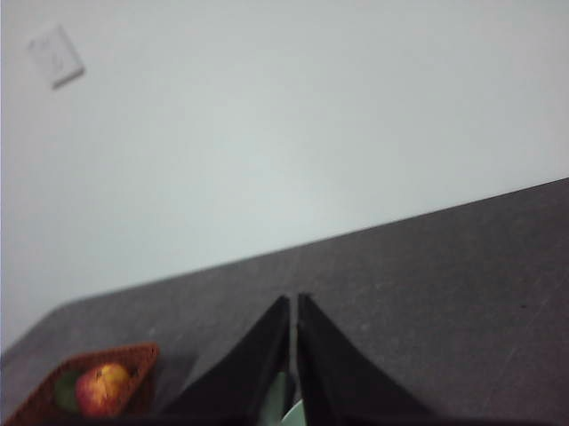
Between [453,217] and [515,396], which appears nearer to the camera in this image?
[515,396]

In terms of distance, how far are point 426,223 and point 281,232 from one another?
0.931 feet

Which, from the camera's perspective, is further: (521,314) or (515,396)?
(521,314)

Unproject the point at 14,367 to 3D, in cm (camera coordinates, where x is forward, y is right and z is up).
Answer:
(81.0, -56.0, -31.5)

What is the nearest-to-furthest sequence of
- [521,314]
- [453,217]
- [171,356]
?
[521,314], [171,356], [453,217]

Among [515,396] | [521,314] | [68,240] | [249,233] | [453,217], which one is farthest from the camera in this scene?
[68,240]

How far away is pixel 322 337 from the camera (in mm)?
95

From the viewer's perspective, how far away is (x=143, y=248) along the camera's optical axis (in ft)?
3.00

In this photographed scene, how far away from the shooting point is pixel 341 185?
29.45 inches

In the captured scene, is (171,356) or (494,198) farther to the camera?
(494,198)

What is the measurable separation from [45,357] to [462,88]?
0.91 meters

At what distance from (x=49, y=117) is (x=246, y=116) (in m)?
0.42

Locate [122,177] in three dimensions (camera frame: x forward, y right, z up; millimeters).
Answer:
(848, -357, 72)

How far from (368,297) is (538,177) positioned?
358 millimetres

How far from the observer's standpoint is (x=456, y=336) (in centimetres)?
45.6

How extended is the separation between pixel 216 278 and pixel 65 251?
0.41 meters

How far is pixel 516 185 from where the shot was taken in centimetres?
68.0

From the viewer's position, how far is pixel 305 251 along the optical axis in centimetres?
78.5

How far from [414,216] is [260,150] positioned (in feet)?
1.02

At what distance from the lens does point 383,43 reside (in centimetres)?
63.7

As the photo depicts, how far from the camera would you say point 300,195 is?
0.78 meters

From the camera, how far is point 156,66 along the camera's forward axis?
28.80 inches

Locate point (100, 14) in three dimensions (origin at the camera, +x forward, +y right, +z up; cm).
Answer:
(71.3, -33.8, 34.9)
